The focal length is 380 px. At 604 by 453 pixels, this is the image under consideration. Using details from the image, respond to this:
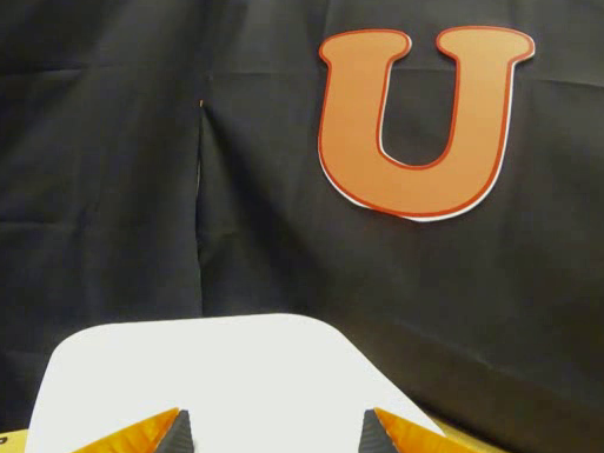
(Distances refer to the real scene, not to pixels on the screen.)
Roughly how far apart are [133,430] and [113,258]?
0.650 m

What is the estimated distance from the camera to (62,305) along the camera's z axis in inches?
26.46

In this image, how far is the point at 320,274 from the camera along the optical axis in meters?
0.551

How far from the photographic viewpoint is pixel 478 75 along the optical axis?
369mm

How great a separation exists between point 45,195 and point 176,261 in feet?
1.031

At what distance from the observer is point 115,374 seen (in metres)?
0.178

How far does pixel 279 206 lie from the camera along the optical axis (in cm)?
58.9

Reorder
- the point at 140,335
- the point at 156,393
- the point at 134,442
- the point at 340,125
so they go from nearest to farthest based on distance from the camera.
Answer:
the point at 134,442 → the point at 156,393 → the point at 140,335 → the point at 340,125

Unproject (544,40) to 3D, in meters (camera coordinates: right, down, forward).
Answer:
(0.266, -0.244, 0.303)

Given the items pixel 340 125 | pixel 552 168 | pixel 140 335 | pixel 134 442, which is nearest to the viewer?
pixel 134 442

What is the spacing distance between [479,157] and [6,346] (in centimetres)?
100.2

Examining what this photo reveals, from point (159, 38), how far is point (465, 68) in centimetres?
55.7

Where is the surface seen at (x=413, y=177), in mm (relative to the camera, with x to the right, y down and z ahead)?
(135, -70, 438)

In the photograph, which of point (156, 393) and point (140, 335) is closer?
point (156, 393)

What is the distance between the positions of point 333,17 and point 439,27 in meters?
0.191

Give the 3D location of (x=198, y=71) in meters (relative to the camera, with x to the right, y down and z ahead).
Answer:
(-0.195, -0.348, 0.656)

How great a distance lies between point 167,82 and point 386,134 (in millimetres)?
442

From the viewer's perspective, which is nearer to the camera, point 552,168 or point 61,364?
point 61,364

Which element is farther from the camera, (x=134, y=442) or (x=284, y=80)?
(x=284, y=80)

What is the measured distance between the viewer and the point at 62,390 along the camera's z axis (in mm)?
156

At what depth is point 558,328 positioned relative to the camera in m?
0.316

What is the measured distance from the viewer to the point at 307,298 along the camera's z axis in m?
0.578

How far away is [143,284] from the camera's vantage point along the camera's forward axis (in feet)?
2.333
